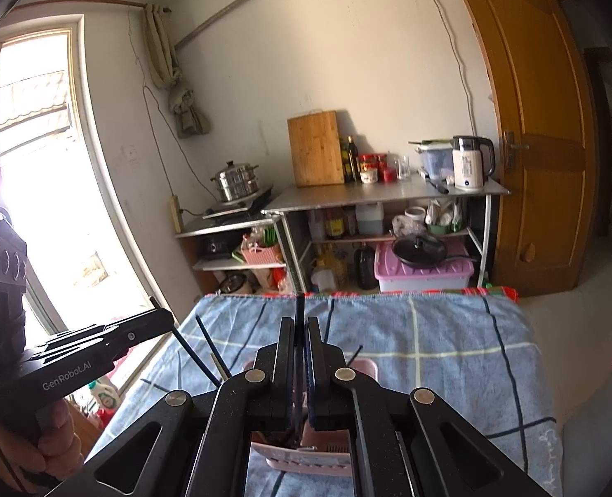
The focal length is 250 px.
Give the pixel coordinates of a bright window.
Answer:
(50, 183)

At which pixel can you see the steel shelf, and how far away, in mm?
(380,193), 1161 mm

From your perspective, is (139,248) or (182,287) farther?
(182,287)

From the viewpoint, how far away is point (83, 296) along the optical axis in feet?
8.643

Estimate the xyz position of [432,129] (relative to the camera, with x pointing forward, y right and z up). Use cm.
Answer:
(123.0, 73.7, 70.1)

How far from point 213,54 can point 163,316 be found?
1.881m

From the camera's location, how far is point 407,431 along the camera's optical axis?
59 millimetres

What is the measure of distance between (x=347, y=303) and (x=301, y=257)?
926 millimetres

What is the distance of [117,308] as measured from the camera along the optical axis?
2181mm

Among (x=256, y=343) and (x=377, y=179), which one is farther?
(x=377, y=179)

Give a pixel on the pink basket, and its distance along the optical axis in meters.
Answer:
(310, 459), 0.199 meters

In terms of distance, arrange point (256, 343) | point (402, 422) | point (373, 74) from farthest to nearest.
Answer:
point (373, 74) → point (256, 343) → point (402, 422)

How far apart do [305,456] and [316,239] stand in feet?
4.676

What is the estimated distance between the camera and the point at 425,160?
3.848 ft

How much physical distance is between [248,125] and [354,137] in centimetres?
69.9

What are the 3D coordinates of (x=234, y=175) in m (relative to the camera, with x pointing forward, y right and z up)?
(1.365, -0.402, 0.419)

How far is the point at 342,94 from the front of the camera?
1.287 meters

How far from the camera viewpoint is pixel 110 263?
301.7 cm

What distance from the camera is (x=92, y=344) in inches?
3.58

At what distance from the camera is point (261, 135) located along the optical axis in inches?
60.37
